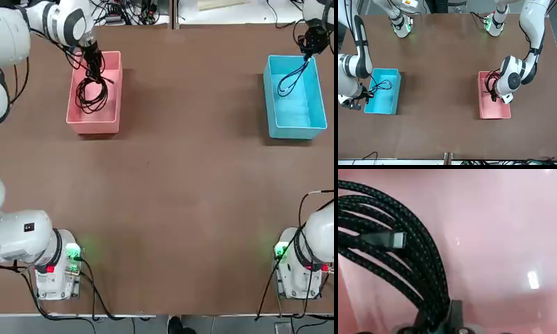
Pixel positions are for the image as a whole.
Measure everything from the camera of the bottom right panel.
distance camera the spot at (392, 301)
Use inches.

about 11.8in

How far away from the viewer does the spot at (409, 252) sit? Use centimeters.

about 14.6cm

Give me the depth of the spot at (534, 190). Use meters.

about 0.239m

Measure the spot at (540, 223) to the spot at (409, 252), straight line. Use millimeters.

about 157mm

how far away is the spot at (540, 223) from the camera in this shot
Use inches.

about 9.7in

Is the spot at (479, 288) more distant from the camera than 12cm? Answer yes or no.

yes

